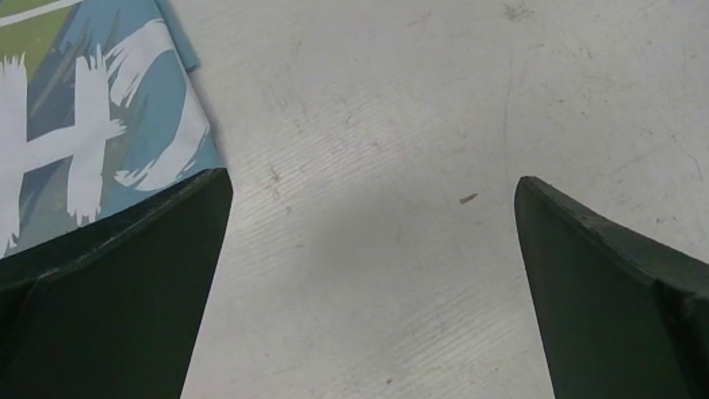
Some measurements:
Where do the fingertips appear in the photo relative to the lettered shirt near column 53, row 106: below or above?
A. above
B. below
B. below
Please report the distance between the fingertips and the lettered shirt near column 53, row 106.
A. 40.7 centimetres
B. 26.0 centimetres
B. 26.0 centimetres
